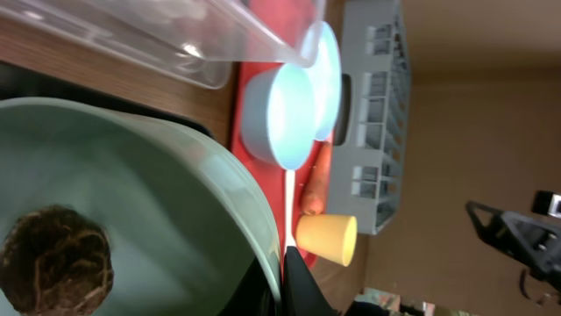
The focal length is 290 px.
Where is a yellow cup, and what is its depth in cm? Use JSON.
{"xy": [326, 232], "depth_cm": 42.5}
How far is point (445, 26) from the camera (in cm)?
66.3
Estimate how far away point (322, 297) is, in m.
0.06
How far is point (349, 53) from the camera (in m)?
0.57
